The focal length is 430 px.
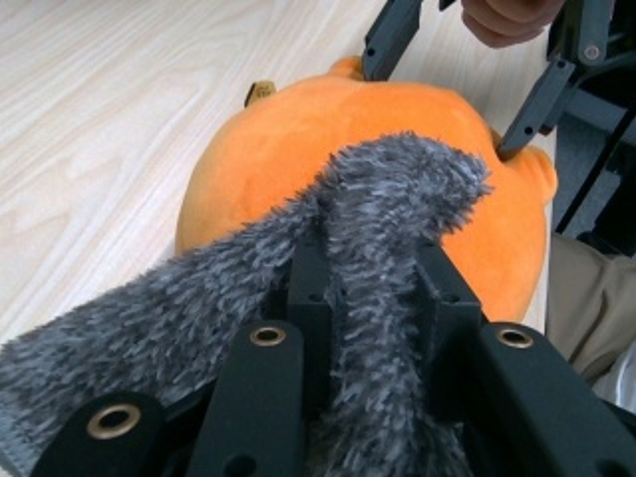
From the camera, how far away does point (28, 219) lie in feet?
0.67

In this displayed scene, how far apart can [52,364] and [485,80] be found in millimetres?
332

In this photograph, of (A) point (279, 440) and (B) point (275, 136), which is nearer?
(A) point (279, 440)

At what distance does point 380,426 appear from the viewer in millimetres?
66

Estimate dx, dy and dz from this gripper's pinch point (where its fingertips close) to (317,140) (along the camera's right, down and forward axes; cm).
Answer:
(-1.2, -3.8, 2.2)

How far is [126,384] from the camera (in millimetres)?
81

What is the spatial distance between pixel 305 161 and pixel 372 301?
0.06 m

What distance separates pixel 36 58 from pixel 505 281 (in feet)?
0.96

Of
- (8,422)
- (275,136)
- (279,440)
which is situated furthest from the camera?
(275,136)

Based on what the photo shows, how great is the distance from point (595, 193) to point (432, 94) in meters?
1.35

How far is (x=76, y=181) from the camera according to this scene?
0.721ft

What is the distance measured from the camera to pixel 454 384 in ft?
0.25

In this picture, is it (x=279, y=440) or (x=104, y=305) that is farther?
(x=104, y=305)

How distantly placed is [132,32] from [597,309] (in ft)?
1.32

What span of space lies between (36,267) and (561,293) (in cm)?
35.6

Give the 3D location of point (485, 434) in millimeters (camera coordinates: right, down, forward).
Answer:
(25, 30, 65)

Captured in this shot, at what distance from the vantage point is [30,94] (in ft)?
0.81

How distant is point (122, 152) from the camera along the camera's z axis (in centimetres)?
23.5

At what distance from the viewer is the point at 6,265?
0.19 m

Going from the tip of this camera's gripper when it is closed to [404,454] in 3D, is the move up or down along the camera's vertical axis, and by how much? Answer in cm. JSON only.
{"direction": "down", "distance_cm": 2.6}

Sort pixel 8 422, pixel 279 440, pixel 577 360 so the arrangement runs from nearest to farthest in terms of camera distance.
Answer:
pixel 279 440, pixel 8 422, pixel 577 360

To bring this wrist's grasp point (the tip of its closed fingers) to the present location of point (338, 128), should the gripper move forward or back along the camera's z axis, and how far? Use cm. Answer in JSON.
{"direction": "forward", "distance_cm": 3.1}

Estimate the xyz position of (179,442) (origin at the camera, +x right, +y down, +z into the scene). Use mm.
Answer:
(-20, 29, 62)

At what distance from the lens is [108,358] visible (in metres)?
0.08

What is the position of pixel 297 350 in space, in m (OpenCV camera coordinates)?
(-0.003, 0.017, 0.066)

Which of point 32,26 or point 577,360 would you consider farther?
point 577,360

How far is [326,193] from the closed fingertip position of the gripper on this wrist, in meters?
0.03
